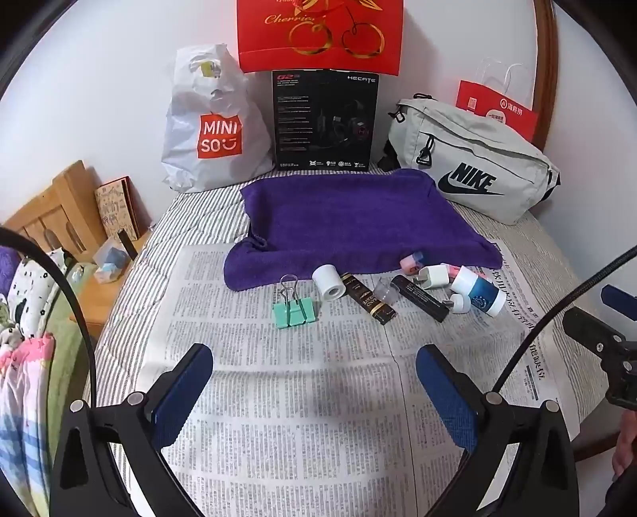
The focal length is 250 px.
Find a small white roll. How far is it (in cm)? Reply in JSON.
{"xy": [330, 286], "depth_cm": 26.3}
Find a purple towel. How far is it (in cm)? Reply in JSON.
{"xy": [359, 223], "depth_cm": 37.1}
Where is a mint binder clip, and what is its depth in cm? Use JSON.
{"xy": [295, 311], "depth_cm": 25.3}
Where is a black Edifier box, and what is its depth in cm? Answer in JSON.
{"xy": [323, 110], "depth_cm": 40.8}
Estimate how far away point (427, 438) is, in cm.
16.8
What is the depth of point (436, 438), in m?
0.17
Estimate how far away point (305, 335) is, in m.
0.25
